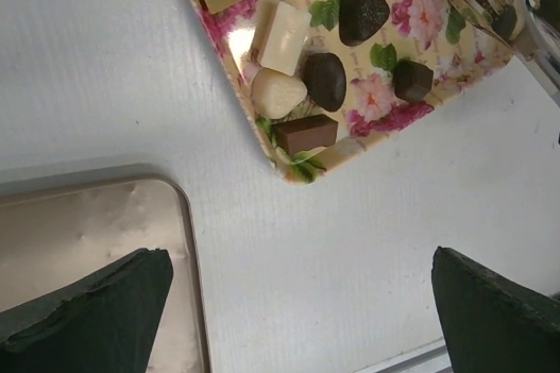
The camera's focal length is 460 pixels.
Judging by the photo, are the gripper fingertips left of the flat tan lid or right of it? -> right
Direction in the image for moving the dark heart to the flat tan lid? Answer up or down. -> down
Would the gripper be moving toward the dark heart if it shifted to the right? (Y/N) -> Y
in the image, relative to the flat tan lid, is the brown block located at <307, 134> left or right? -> right
